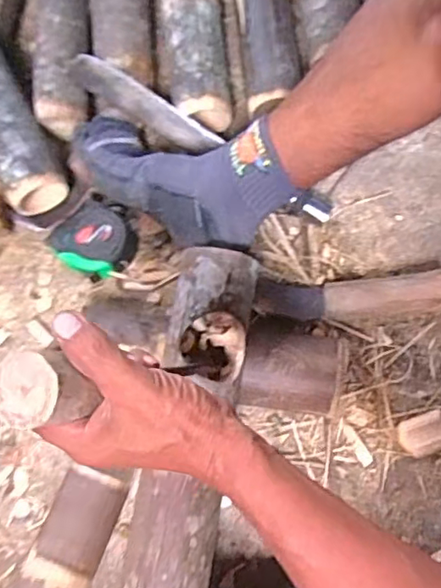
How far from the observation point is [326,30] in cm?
63.0

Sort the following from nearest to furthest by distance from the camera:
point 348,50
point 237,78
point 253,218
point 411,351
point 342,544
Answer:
point 342,544 < point 348,50 < point 253,218 < point 411,351 < point 237,78

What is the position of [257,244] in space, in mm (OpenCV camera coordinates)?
(42, -54, 640)

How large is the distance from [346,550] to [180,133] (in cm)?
48.6

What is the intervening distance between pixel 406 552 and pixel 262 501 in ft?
0.271

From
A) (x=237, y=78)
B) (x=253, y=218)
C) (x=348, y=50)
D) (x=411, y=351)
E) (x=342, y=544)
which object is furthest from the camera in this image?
(x=237, y=78)

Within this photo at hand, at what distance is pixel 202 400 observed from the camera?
0.333 metres

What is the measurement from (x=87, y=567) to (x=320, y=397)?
268mm

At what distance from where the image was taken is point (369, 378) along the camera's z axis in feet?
1.971

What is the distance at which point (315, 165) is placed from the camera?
514 millimetres

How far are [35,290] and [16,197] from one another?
105 mm

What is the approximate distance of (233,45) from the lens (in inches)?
28.09

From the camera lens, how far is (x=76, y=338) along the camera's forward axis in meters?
0.317

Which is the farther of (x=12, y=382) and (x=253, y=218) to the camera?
(x=253, y=218)

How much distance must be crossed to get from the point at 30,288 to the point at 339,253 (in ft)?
1.150

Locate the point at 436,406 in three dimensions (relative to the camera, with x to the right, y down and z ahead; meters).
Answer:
(0.228, 0.119, 0.585)

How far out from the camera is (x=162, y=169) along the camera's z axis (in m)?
0.582

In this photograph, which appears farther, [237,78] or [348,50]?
[237,78]

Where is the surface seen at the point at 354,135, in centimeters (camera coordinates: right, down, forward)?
(11.5, -13.3, 48.5)

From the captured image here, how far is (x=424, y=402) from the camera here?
0.589 metres

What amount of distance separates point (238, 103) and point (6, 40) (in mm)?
286

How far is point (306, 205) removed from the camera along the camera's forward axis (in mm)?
626
